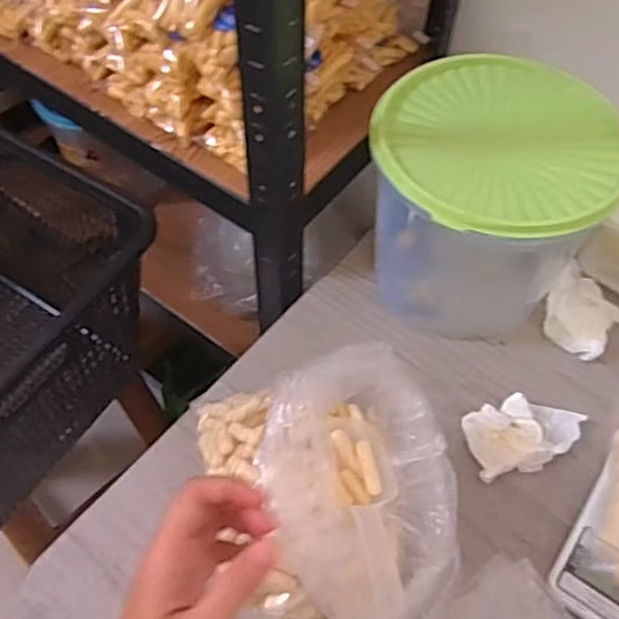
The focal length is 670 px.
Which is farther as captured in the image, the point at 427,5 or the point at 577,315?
the point at 427,5

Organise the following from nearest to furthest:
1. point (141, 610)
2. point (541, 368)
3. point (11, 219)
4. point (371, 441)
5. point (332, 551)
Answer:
point (141, 610)
point (332, 551)
point (371, 441)
point (541, 368)
point (11, 219)

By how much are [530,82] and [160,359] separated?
982 millimetres

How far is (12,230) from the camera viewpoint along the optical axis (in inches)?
44.14

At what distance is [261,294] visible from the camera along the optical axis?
30.11 inches

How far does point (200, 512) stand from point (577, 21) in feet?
2.189

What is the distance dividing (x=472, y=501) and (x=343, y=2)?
0.487m

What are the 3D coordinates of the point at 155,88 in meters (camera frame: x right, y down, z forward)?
(-0.154, -0.221, 0.653)

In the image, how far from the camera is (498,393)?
2.079ft

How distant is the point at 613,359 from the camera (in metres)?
0.665

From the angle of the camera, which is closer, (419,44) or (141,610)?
(141,610)

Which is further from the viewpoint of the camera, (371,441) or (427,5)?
(427,5)

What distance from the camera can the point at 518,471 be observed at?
1.958ft

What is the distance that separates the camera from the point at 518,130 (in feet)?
1.899

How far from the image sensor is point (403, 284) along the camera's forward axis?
2.230 feet

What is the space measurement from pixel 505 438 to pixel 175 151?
42.4 centimetres

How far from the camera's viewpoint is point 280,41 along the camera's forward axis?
47.9 cm

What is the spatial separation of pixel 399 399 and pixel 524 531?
0.159m

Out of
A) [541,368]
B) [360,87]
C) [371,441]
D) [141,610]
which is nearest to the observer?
[141,610]

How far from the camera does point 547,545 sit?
1.813 feet

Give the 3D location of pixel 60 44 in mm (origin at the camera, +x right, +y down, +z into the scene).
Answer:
(-292, -312, 759)

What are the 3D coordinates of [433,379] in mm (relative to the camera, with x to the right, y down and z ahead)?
(117, 66, 645)

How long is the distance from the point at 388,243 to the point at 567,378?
0.210m
